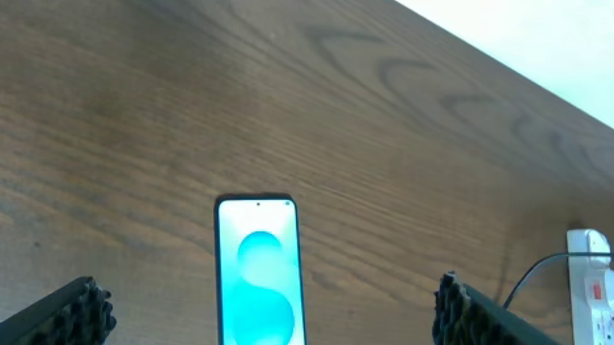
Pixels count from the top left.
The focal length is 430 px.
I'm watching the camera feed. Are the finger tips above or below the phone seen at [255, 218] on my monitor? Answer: below
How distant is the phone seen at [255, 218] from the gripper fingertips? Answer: 10.4 in
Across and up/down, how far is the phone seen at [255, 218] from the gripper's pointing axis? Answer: 0.7 in left, 5.3 in down
